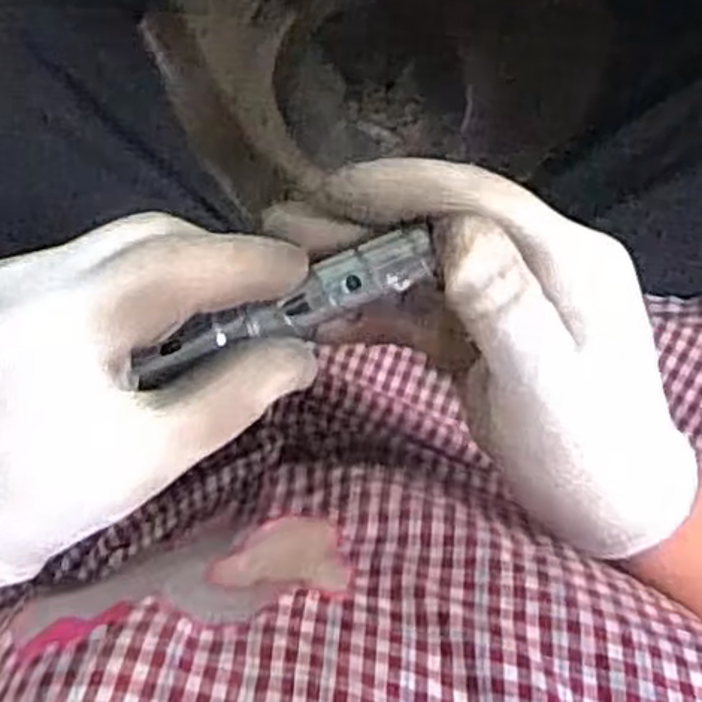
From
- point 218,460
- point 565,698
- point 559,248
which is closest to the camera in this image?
point 565,698

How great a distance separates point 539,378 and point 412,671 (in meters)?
0.09

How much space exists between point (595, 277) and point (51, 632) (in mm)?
194

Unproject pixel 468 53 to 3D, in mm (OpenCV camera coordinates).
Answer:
(109, -277, 886)

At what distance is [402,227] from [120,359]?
0.09m

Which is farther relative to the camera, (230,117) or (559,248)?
(230,117)

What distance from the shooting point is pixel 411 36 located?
35.32 inches

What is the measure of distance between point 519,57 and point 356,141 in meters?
0.17

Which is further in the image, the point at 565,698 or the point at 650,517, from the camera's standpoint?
the point at 650,517

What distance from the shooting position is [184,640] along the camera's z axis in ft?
0.88

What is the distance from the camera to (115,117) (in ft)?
1.57

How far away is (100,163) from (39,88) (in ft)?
0.15

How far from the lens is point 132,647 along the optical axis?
263 millimetres

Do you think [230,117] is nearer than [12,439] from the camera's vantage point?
No

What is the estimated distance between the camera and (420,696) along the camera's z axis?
26.2 centimetres

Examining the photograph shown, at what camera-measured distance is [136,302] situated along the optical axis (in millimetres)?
259

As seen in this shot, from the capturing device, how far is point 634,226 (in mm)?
491

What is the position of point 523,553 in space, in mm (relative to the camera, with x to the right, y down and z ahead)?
(53, 62, 301)

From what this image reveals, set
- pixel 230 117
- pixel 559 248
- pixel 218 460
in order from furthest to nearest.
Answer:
pixel 230 117 → pixel 218 460 → pixel 559 248

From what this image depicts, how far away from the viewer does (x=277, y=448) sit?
42.9 cm

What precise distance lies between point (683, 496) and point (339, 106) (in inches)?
26.88

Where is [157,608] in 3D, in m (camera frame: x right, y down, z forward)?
(-0.056, 0.074, 0.276)

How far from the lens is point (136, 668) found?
0.26 metres
